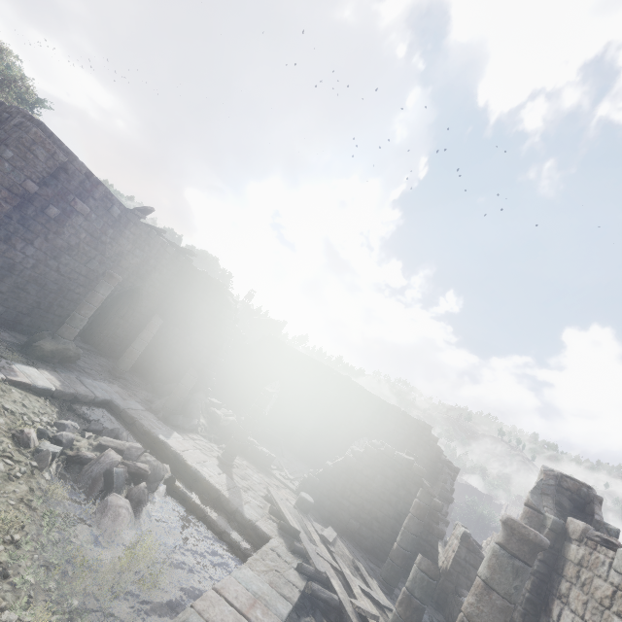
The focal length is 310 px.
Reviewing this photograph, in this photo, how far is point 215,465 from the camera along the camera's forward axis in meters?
10.6

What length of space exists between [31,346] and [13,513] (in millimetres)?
8114

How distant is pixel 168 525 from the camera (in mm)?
7207

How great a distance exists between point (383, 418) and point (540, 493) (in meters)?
15.3

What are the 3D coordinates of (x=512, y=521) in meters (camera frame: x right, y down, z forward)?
(2.92, 3.04, 4.50)

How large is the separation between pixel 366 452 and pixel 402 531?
3769mm

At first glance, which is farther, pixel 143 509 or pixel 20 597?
pixel 143 509

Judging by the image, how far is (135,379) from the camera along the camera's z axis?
53.0 ft

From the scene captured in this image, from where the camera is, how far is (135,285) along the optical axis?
16.8 metres

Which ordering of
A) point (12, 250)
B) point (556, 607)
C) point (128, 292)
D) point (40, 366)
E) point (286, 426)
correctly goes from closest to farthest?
point (556, 607)
point (40, 366)
point (12, 250)
point (128, 292)
point (286, 426)

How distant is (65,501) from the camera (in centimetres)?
589

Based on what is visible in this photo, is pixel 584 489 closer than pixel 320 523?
Yes

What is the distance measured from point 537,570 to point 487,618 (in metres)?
4.68

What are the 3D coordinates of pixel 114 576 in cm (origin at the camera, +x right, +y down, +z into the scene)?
(-310, 418, 489)

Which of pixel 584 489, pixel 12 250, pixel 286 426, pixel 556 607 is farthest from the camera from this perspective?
pixel 286 426

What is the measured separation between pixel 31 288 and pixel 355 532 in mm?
16635

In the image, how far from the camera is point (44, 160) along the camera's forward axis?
10859mm

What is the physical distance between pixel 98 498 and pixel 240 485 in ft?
18.1

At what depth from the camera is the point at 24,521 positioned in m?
4.61

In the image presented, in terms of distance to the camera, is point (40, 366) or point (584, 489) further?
point (40, 366)

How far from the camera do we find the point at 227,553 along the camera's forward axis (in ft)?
24.9

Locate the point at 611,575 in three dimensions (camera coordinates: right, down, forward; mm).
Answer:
(5565, 4900, 5754)

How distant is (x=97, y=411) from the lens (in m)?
10.5
